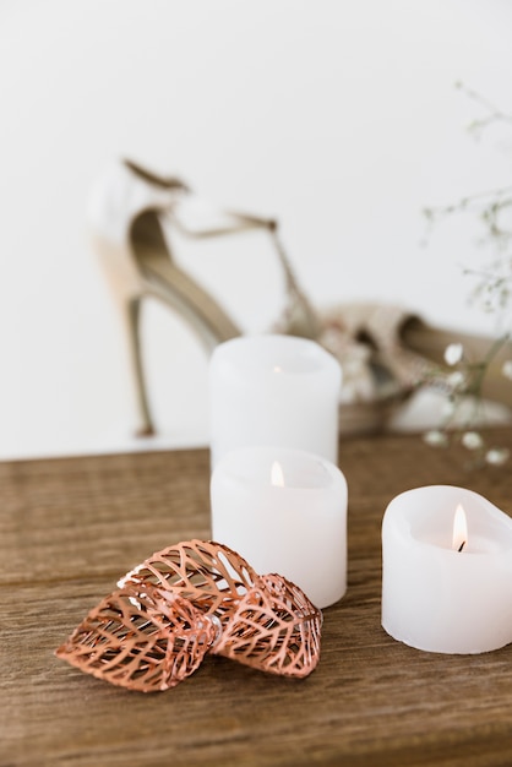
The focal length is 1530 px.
- Say which is physically larger, the candle flame seen at (459, 529) or the metallic woven leaf ornament seen at (196, 621). Reply in plain English.
- The metallic woven leaf ornament, by longest dimension.
- More than 21 centimetres wide: is that true of the high heel shoe seen at (154, 266)?
- Nope
- is the white pillar candle seen at (284, 516) thinner than 7 centimetres across
- Yep
- Which of the two, the high heel shoe seen at (154, 266) or the white pillar candle seen at (284, 516), is further from the camera? Reply in plain English.
- The high heel shoe lies farther out.
- Can you tell how far the candle flame seen at (459, 529) is from the camera? Reply in plain English.
- Roughly 54 centimetres.
